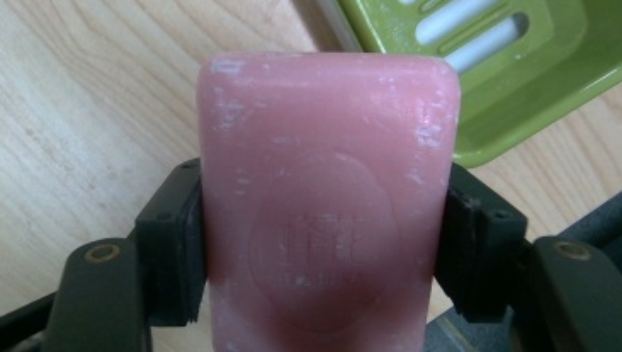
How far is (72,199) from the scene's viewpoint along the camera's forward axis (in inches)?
5.99

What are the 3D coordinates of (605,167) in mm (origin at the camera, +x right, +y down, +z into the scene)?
(145, -4, 188)

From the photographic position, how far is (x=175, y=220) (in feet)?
0.225

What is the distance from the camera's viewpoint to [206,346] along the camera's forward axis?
0.185 metres

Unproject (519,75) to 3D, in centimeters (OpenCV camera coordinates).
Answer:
(8.3, -4.0, 15.1)

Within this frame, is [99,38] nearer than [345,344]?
No

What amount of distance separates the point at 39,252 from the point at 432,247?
166 millimetres

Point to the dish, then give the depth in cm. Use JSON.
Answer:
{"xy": [520, 45], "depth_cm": 14.9}

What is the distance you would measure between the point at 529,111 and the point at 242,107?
0.115 metres

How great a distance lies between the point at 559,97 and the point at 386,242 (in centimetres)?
10.1

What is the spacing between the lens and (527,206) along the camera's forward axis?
188 millimetres

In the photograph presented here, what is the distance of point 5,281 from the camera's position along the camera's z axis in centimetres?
15.9

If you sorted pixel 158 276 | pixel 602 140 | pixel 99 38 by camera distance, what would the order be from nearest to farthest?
pixel 158 276
pixel 99 38
pixel 602 140

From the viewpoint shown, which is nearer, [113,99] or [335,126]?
[335,126]

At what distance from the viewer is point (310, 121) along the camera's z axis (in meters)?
0.072

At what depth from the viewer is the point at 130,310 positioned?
0.054m

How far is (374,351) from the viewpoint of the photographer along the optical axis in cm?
8.7
